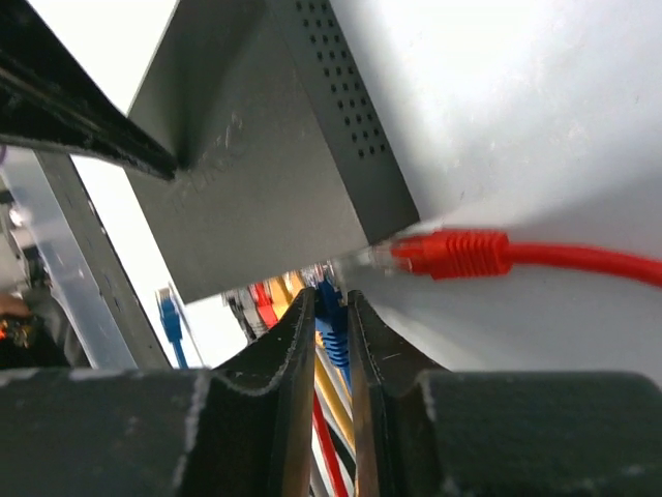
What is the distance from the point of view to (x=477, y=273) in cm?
11.0

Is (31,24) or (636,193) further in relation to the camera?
(31,24)

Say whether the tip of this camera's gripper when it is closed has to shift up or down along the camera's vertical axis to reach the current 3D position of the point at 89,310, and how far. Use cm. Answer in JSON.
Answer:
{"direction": "down", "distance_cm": 7.0}

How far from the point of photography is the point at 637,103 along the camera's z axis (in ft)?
0.26

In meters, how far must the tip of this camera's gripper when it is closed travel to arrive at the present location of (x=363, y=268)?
0.02

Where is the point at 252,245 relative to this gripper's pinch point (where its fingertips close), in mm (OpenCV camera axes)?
(-30, -19, 4)

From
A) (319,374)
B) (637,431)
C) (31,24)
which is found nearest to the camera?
(637,431)

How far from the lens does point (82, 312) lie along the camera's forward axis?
2.158 ft

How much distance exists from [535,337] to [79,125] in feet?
0.50

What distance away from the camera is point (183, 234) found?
0.633 ft

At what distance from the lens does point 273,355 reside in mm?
86

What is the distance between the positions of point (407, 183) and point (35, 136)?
11.2 cm

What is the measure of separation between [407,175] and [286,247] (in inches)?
1.85

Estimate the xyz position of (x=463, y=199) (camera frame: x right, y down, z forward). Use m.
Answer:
(0.036, -0.015, 0.112)

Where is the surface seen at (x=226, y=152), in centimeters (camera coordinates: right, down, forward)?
(-3.9, -3.5, 14.5)

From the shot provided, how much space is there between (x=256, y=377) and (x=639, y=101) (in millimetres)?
91

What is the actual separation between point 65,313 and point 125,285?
2.058 ft

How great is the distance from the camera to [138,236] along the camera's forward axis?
331 mm

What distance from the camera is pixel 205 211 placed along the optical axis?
171 millimetres

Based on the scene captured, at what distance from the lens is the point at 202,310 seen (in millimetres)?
281

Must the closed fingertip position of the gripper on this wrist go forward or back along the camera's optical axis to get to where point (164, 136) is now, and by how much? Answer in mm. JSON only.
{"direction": "forward", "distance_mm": 23}

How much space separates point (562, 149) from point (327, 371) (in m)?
0.12

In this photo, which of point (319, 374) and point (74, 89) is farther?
point (319, 374)

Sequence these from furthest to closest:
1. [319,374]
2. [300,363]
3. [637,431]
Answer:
[319,374]
[300,363]
[637,431]

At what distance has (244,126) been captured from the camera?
132 millimetres

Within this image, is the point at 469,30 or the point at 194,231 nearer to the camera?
the point at 469,30

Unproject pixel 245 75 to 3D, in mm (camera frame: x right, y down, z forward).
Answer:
(-27, -54, 122)
